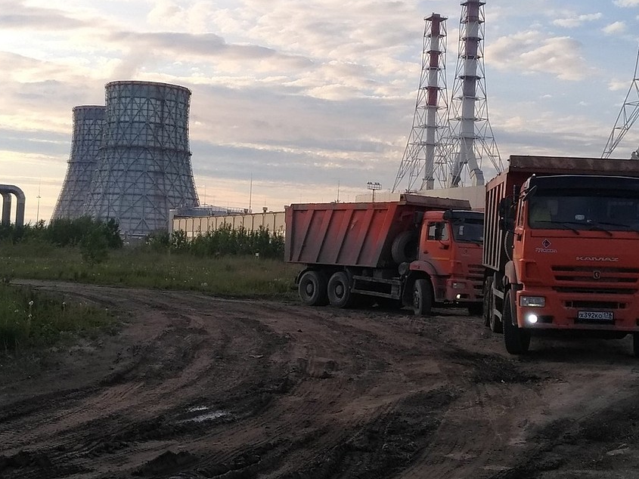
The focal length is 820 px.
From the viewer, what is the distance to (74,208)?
7228 cm

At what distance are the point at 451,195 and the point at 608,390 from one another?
4895cm

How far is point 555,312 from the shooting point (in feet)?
36.4

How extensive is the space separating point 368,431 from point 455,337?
787 centimetres

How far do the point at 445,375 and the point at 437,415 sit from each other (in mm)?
2475

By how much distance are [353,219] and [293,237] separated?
282cm

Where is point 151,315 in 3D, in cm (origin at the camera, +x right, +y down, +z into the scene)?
(-353, 160, 1740)

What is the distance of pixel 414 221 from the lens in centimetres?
2048

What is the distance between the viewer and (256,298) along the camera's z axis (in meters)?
25.2

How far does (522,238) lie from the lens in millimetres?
11306

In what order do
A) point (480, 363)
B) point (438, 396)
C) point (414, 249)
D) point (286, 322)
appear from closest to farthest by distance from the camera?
1. point (438, 396)
2. point (480, 363)
3. point (286, 322)
4. point (414, 249)

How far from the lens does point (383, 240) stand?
2051 cm

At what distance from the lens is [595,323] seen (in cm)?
1108

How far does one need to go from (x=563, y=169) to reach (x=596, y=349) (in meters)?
3.03

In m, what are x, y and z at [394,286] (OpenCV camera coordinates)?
(1.85, 1.17, 20.22)

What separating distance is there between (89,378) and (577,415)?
5543mm

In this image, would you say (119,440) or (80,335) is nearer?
(119,440)

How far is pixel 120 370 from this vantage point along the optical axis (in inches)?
406

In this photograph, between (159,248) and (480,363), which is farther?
(159,248)

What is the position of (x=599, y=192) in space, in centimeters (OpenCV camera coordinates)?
(390, -66, 1131)

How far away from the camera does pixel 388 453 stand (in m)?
6.48

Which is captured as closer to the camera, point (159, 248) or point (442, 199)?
point (442, 199)

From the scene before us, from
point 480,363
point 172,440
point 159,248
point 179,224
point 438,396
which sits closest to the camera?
point 172,440
